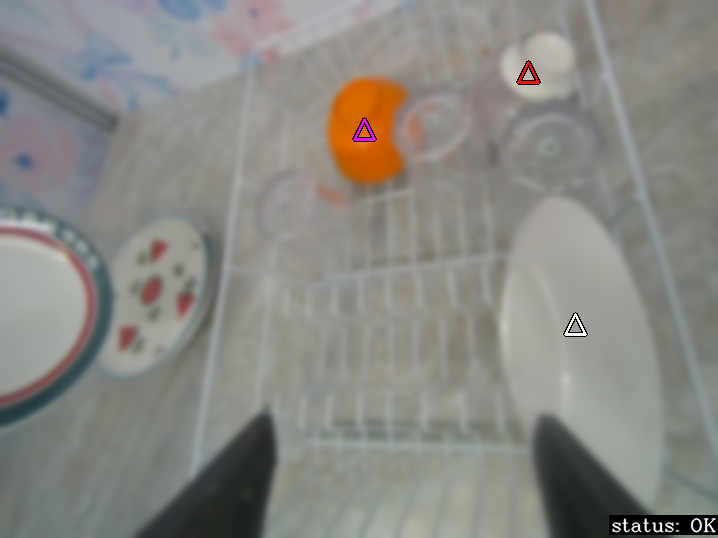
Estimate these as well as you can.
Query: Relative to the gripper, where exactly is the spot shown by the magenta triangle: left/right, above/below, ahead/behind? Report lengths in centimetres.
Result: 3.6 centimeters left, then 2.5 centimeters up, then 29.7 centimeters forward
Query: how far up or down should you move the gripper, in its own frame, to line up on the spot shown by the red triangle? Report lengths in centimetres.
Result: 7.6 centimeters up
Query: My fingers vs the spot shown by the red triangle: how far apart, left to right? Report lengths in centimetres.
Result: 10.8 centimeters right
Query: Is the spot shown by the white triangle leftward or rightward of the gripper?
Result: right
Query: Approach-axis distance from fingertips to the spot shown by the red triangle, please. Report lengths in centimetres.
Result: roughly 25.3 centimeters
